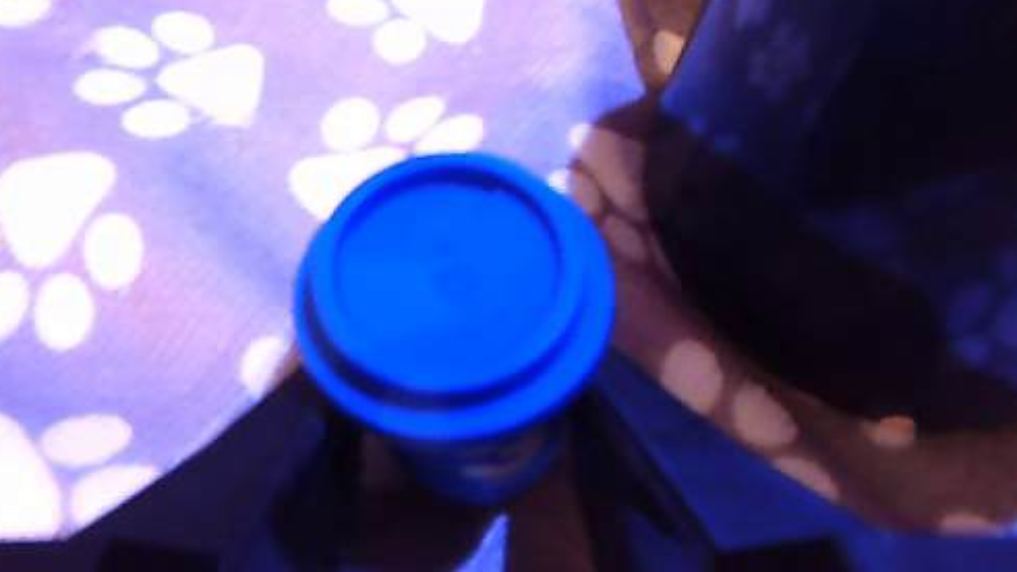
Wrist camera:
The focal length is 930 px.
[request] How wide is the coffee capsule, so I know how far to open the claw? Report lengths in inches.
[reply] About 1.2 in
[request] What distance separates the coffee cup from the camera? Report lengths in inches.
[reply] About 3.9 in
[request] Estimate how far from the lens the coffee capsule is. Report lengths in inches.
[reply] About 3.8 in
